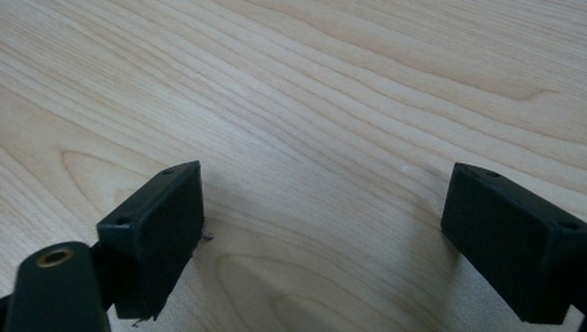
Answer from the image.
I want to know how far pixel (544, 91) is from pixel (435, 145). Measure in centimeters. 5.9 cm
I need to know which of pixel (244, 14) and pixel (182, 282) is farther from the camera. Pixel (244, 14)
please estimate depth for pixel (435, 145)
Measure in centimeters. 11.9 cm
